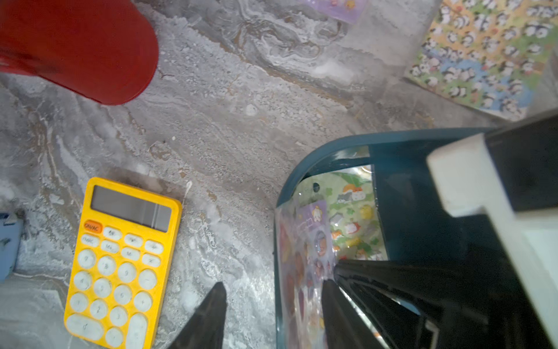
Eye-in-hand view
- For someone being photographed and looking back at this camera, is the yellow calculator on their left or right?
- Right.
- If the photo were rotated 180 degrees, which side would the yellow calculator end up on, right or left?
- Right.
